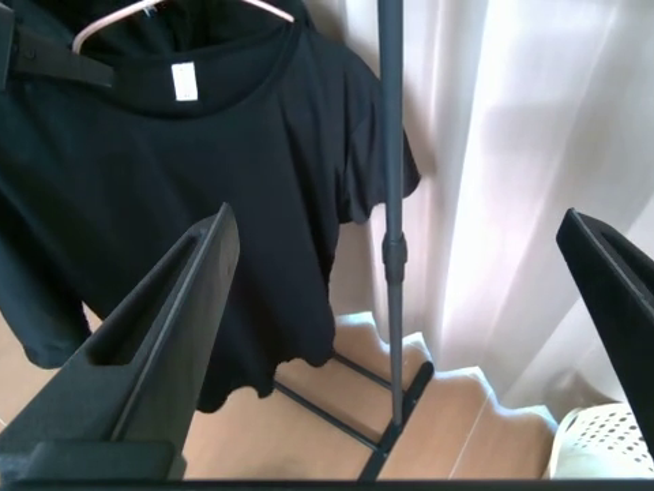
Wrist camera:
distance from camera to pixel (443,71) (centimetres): 58.8
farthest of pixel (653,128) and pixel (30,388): pixel (30,388)
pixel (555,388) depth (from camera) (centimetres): 101.0
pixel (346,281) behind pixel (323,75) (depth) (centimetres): 71.2
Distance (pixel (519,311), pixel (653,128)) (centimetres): 50.5
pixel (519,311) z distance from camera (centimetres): 87.5
